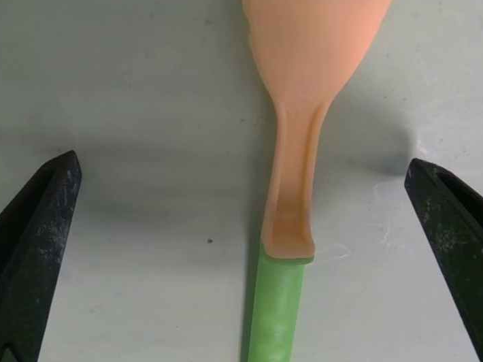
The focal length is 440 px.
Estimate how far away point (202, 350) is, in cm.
15.4
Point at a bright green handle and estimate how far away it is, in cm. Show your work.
Position in the image: (279, 273)
Opposite edges: (251, 331), (292, 339)
Size in pixels = sqrt((292 - 251)**2 + (339 - 331)**2) = 42 px
True size ~ 1.4 cm
Distance = focal length * true size / size in pixels = 440 * 1.4 / 42 = 14.7 cm
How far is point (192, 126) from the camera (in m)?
0.123
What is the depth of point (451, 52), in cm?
11.8
